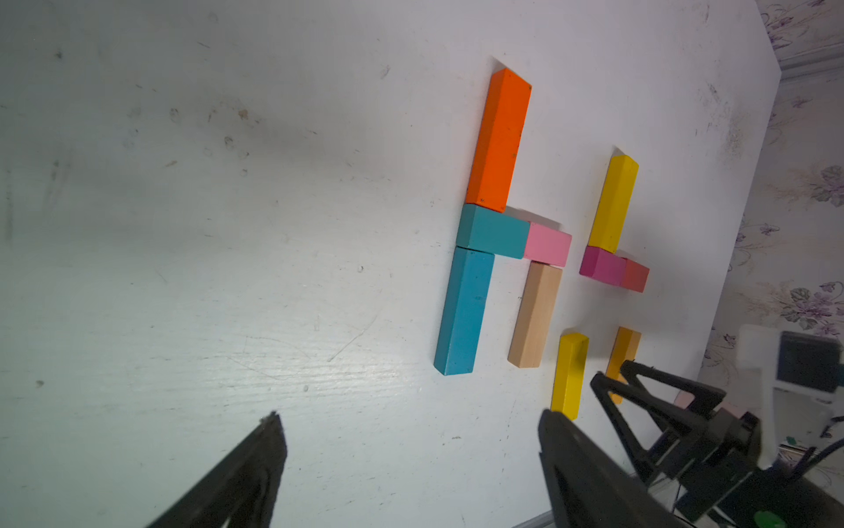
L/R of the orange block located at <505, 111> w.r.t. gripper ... right
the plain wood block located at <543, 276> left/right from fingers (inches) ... 4.3 right
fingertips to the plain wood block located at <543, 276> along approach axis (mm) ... 163
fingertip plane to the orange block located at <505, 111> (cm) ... 16.8
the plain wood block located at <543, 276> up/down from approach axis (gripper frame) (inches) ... 1.6 down
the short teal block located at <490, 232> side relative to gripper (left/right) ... right
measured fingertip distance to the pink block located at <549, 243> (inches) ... 8.1
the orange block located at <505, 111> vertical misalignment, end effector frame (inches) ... 3.2 up
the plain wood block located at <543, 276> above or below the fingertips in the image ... above
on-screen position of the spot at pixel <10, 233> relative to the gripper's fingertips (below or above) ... above
